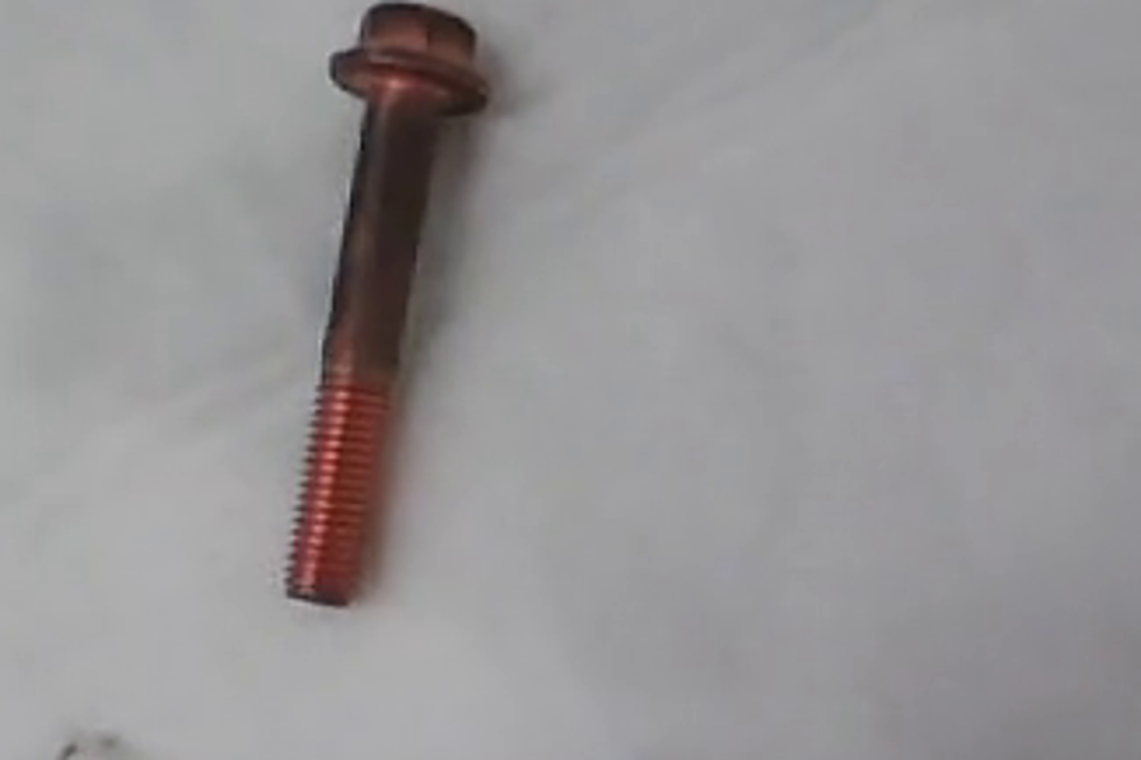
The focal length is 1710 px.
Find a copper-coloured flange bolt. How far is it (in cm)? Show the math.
Location: (372, 320)
Endpoints: (367, 580), (416, 4)
Size in the image = √((416 - 367)² + (580 - 4)²) = 578 px
True size ≈ 7.6 cm
Distance from the camera = focal length × true size / size in the image = 1710 × 7.6 / 578 = 22.5 cm
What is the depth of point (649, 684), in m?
0.218
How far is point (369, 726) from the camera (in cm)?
22.0
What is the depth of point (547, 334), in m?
0.227
